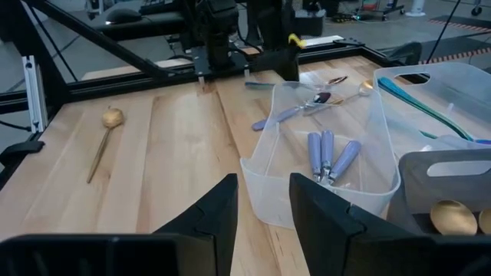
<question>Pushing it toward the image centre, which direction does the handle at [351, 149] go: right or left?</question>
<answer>left</answer>
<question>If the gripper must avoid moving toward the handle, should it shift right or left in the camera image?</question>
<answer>left</answer>
